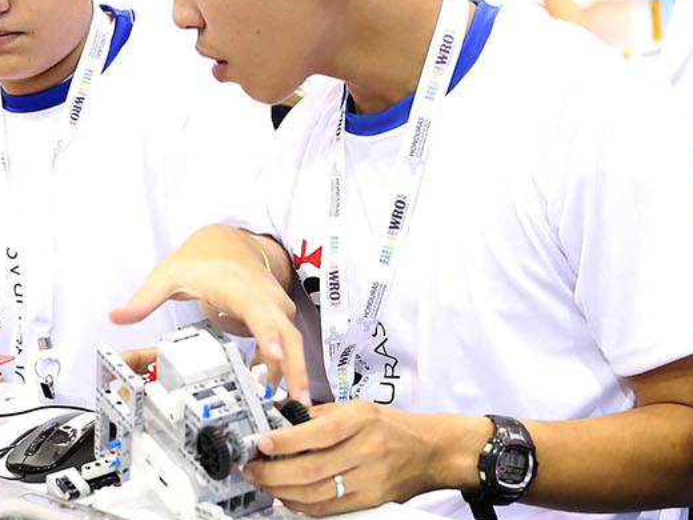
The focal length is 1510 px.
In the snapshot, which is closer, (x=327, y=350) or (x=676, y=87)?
(x=327, y=350)

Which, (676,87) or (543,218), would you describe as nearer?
(543,218)

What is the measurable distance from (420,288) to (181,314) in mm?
648

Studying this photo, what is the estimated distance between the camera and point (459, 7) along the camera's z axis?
1.80 m

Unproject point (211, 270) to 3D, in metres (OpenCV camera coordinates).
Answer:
(-0.15, 0.01, 1.71)

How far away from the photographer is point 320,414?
148 cm

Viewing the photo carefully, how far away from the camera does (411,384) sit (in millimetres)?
1809

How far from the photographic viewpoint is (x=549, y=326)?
5.83ft

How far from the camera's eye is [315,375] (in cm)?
197

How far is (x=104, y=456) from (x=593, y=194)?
1.98ft

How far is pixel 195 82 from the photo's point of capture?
235cm

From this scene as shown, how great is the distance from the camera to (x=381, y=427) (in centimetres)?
148

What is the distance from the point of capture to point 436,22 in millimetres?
1812

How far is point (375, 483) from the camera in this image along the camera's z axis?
1463mm

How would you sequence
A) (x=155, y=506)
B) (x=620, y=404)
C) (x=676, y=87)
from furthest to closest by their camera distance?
(x=676, y=87), (x=620, y=404), (x=155, y=506)

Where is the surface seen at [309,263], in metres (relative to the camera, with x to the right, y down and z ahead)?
(-0.05, 0.00, 1.92)

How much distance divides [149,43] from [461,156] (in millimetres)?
812

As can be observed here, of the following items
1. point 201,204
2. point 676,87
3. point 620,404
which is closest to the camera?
point 620,404

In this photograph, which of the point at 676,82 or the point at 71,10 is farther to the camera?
the point at 676,82

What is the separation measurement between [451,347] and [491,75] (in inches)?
12.7

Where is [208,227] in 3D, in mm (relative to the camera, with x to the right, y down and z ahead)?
(-177, -43, 1949)

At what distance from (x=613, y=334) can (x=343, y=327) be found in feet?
1.10

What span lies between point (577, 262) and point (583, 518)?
0.30 meters
